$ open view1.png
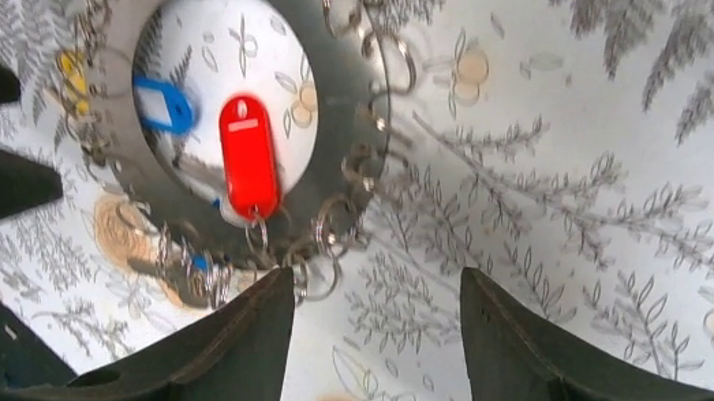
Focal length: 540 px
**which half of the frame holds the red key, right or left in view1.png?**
left

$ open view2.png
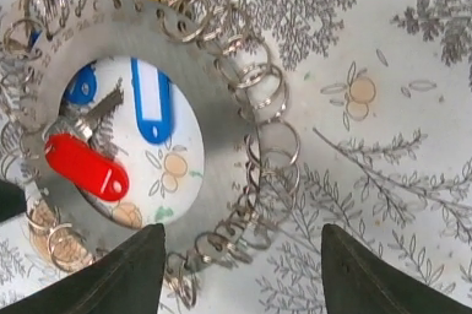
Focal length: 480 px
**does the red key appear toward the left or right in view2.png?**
left

